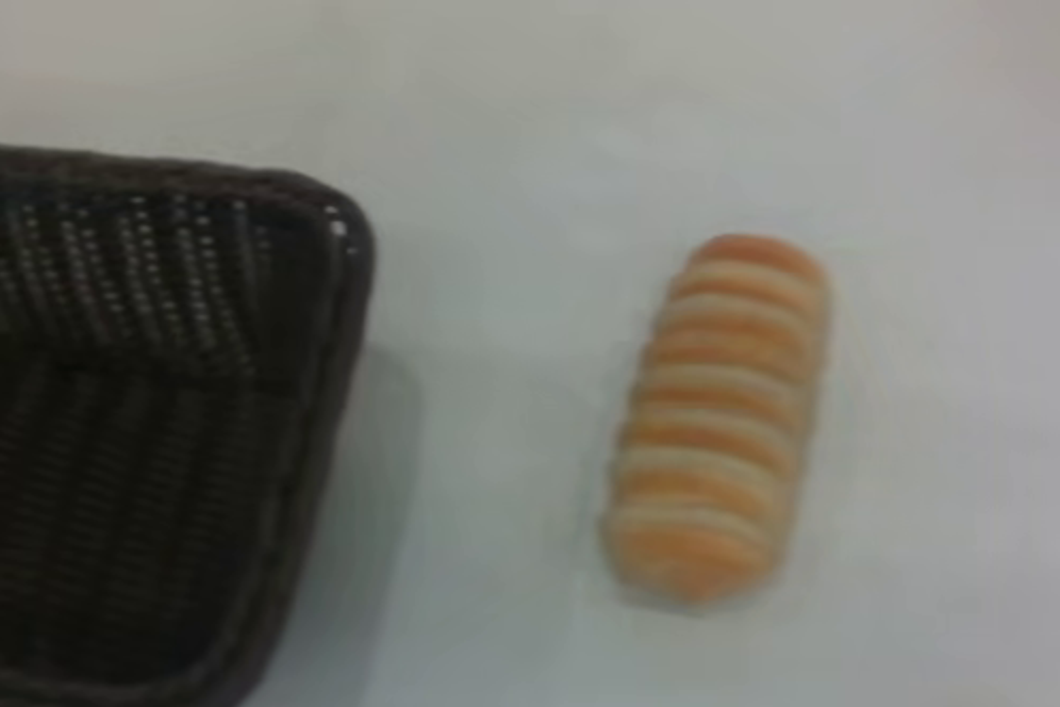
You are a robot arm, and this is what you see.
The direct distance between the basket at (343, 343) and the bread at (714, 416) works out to 5 in.
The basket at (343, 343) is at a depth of 16 in.
